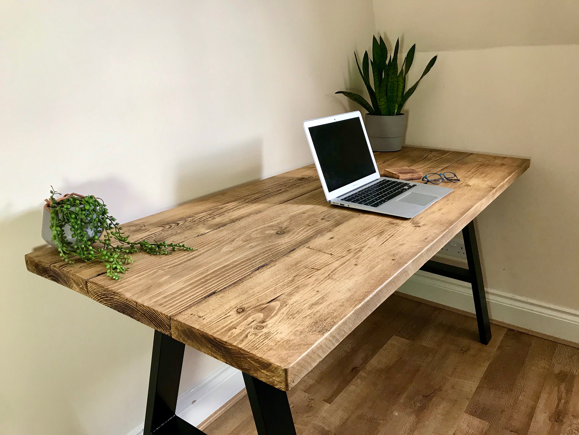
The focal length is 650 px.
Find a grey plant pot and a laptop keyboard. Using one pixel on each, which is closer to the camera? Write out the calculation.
Grey plant pot: at (49, 231), depth ≈ 126.8 cm
Laptop keyboard: at (378, 192), depth ≈ 157.7 cm
Comparison: 126.8 < 157.7
Closer: grey plant pot
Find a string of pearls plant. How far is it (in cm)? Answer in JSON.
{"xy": [95, 231], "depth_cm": 127.8}
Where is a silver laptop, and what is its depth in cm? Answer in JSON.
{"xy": [361, 170], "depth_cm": 166.4}
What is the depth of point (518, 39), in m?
1.83
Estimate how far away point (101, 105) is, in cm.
141.4
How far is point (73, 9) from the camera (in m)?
1.34
